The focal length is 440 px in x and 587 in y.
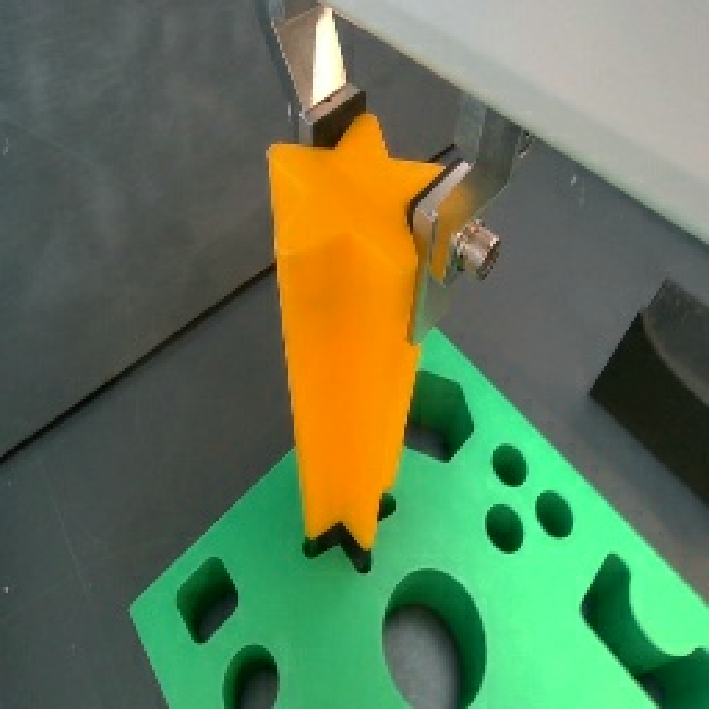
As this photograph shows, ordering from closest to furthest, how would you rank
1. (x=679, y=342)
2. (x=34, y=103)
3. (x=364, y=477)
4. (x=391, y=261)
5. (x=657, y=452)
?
(x=391, y=261)
(x=364, y=477)
(x=34, y=103)
(x=657, y=452)
(x=679, y=342)

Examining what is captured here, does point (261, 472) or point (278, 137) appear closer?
point (261, 472)

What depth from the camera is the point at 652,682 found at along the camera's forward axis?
0.832 ft

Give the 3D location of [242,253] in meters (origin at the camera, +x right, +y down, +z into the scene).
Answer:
(-0.092, -0.070, 0.387)

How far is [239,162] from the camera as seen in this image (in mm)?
380

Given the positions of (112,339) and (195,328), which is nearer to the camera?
(112,339)

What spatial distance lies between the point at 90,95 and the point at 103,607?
270 mm

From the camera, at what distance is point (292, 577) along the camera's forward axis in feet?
0.753

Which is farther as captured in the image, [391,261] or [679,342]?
[679,342]

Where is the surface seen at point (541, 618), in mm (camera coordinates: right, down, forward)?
(101, 101, 222)

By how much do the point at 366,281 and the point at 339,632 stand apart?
0.506 ft

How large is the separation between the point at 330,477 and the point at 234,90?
0.294 metres

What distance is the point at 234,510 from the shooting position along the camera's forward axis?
245 millimetres

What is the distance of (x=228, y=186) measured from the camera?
1.233ft

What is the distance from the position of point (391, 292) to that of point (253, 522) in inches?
6.46

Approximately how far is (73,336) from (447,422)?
0.923 ft

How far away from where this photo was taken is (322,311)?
0.128 metres

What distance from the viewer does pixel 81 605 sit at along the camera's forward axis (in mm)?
264

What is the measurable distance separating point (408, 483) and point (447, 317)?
163mm

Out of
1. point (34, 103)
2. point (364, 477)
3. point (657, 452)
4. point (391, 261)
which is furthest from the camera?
point (657, 452)

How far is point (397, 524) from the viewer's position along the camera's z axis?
24.4 centimetres

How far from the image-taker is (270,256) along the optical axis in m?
0.401

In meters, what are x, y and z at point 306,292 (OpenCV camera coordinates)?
(-0.011, -0.014, 0.121)
